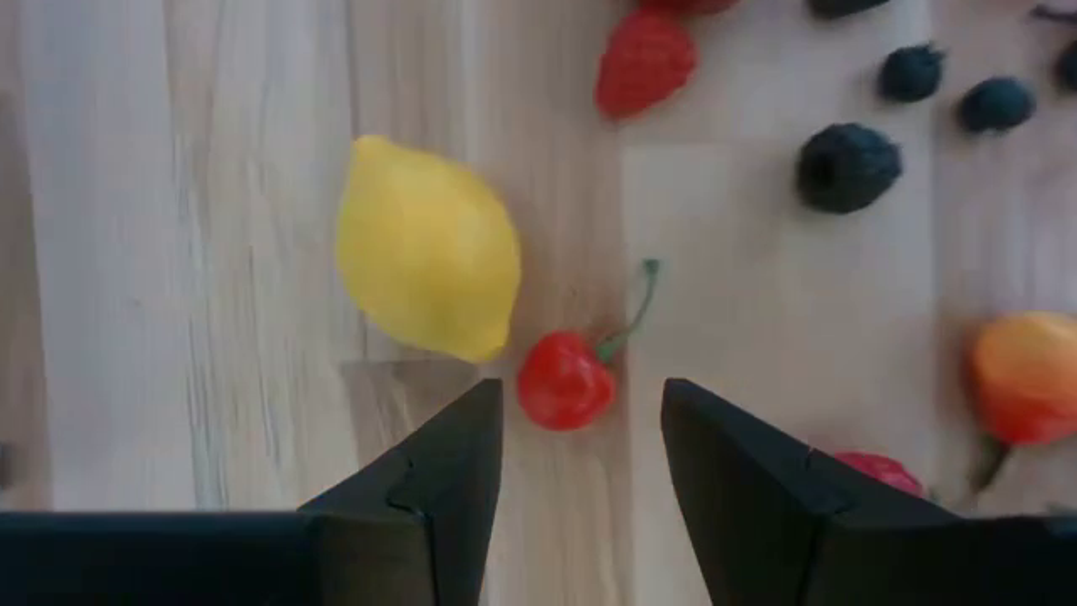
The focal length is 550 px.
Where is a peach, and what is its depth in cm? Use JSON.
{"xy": [1025, 374], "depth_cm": 13.0}
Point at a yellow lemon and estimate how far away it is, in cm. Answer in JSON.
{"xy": [424, 251], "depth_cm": 11.8}
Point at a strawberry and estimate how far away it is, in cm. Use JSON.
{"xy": [643, 59], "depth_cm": 13.6}
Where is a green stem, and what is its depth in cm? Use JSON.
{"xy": [610, 349], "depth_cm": 15.4}
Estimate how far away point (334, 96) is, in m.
0.15
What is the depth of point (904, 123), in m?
0.15
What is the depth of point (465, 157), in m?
0.15
